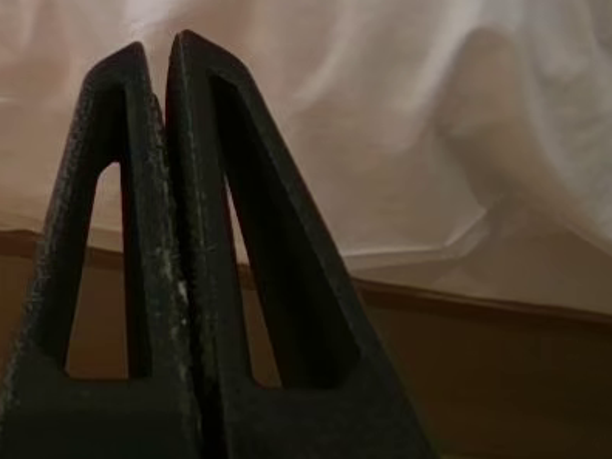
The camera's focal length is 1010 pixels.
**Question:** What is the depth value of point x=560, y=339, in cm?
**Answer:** 87.0 centimeters.

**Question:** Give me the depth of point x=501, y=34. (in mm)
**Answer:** 512 millimeters.

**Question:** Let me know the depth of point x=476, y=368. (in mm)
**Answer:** 903 millimeters.

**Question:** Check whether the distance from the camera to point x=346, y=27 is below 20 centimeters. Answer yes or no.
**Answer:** No.

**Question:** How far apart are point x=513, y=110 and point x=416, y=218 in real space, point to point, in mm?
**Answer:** 77 millimeters.

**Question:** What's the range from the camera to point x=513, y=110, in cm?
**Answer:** 53.9 centimeters.

